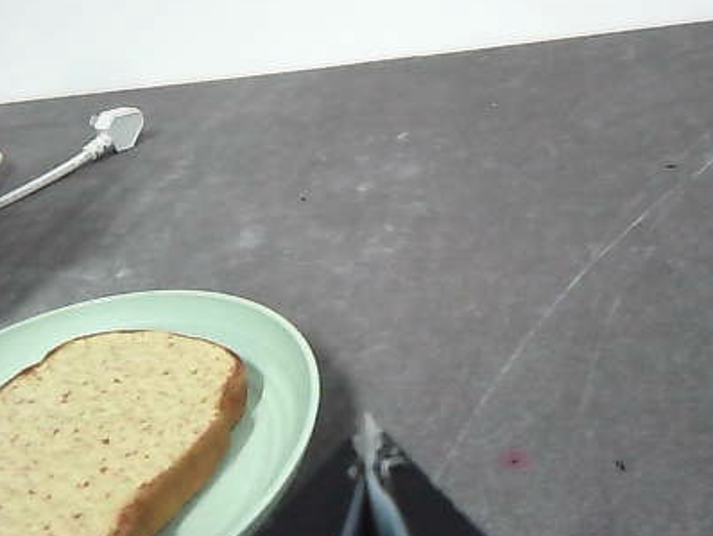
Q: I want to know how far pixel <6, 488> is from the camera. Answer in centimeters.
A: 29.3
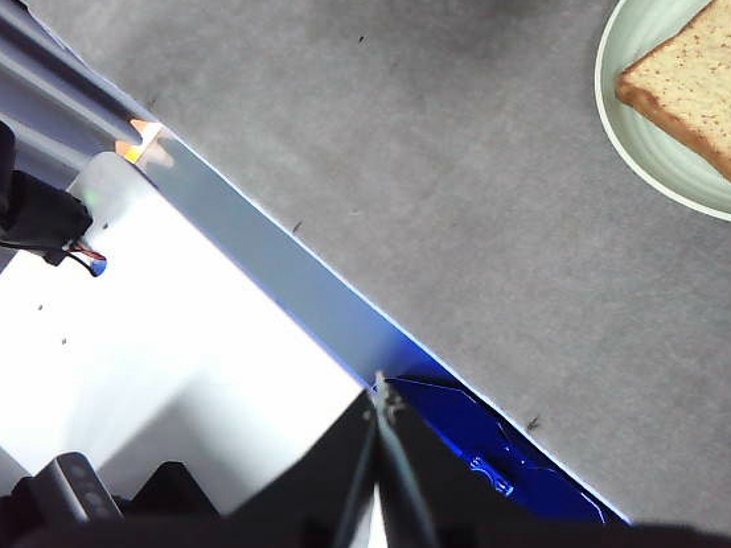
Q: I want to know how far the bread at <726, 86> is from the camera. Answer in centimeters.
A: 31.9
